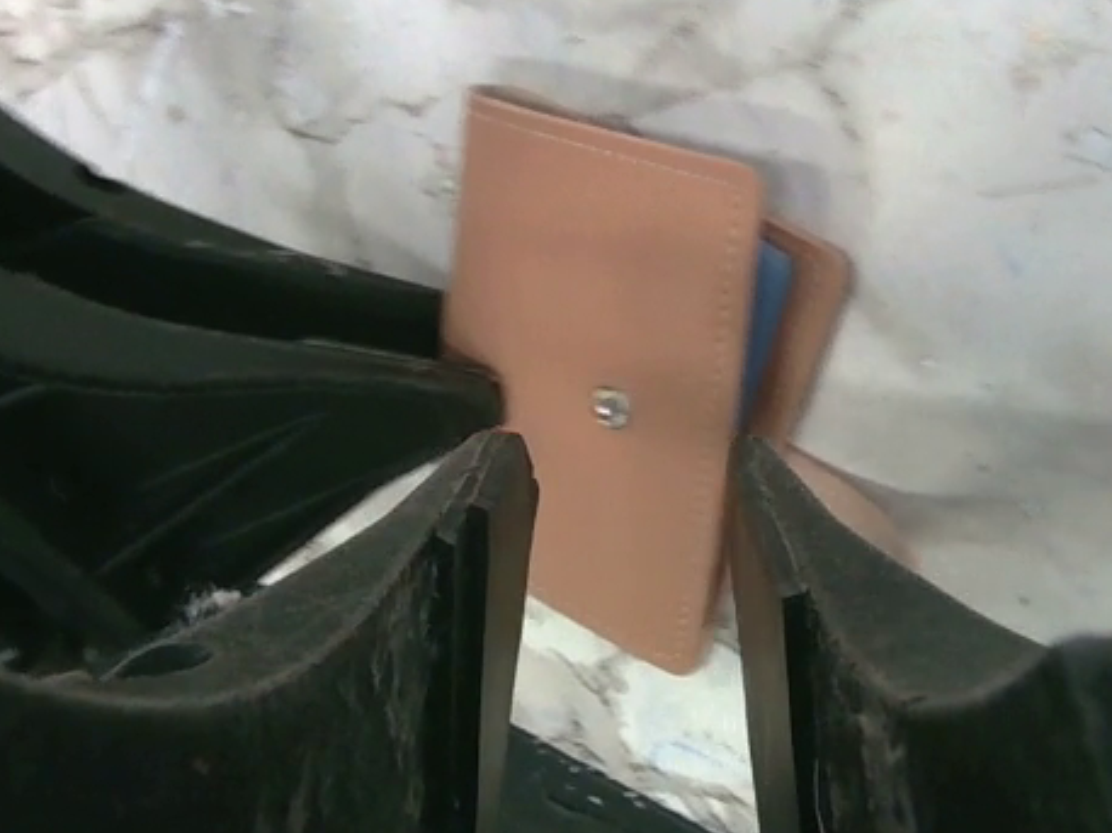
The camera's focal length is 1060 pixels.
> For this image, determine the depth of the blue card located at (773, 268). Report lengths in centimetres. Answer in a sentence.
The camera depth at the blue card located at (773, 268) is 18.1 centimetres.
